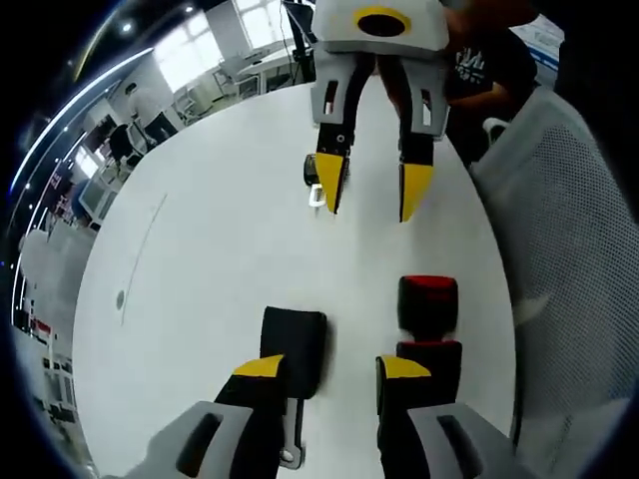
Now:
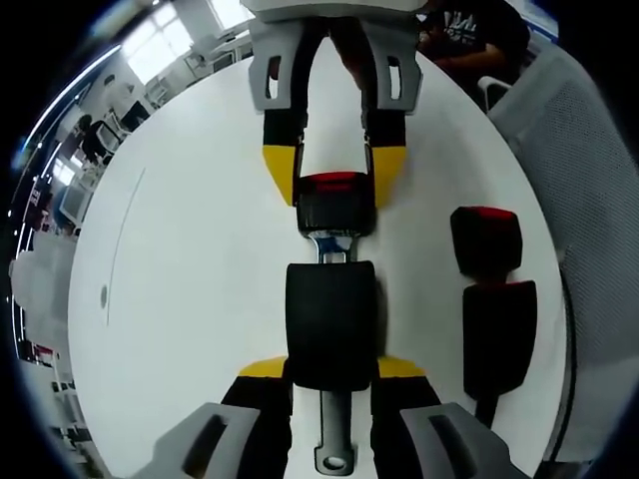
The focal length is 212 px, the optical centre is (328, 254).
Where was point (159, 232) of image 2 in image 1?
[178, 256]
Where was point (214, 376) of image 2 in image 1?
[209, 376]
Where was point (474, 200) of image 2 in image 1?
[431, 264]
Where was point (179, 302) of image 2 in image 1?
[190, 317]
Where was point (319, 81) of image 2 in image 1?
hidden
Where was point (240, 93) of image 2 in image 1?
[256, 136]
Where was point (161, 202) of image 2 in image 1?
[181, 230]
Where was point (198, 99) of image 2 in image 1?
[220, 131]
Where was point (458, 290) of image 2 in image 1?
[398, 340]
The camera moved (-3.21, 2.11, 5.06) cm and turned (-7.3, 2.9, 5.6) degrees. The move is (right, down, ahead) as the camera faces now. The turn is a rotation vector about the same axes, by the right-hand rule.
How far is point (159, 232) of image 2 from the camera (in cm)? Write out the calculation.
Match in image 1: (178, 256)
Lens distortion: too large to triangulate
Depth ≈ 19.5 cm
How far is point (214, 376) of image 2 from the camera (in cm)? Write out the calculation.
Match in image 1: (209, 376)
Lens distortion: too large to triangulate
Depth ≈ 13.3 cm
